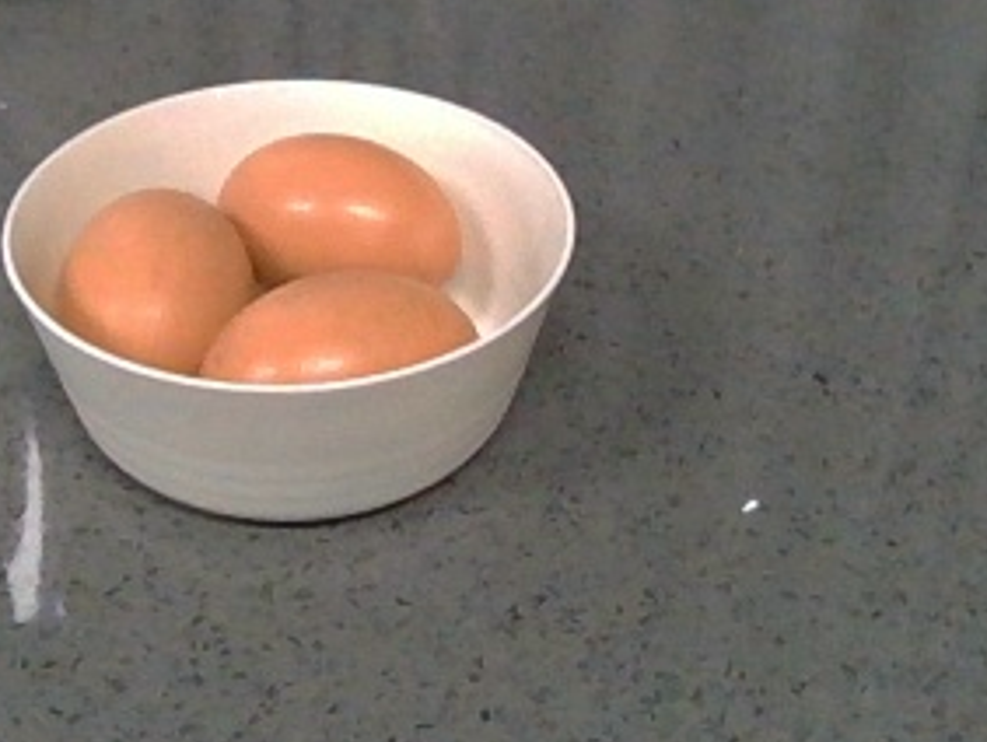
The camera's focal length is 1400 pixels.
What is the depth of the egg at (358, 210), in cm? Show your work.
Real size ~ 5.3 cm
Endpoints: (222, 208), (456, 213)
Size in the image = sqrt((456 - 222)**2 + (213 - 208)**2) = 234 px
Depth = focal length * real size / size in the image = 1400 * 5.3 / 234 = 31.7 cm
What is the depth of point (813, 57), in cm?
46.5
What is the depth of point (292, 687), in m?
0.246
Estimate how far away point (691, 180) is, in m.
0.395
